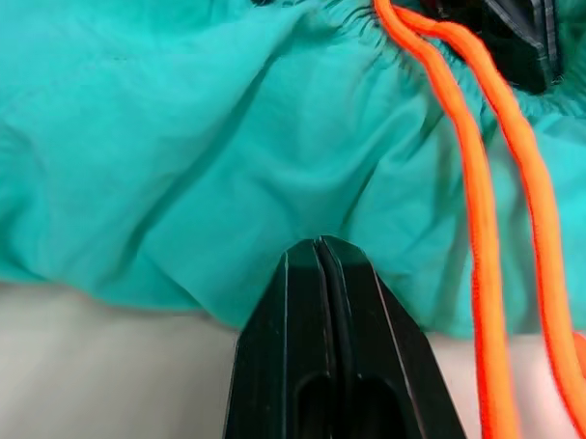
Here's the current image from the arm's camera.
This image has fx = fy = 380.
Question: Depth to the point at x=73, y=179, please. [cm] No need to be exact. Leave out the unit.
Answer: 9

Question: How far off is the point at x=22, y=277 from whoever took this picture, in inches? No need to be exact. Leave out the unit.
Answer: 4

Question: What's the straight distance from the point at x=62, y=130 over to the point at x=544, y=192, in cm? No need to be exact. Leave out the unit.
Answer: 11

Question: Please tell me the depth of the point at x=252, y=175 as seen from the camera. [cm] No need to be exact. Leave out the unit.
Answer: 10

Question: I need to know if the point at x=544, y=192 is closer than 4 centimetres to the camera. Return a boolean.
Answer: False

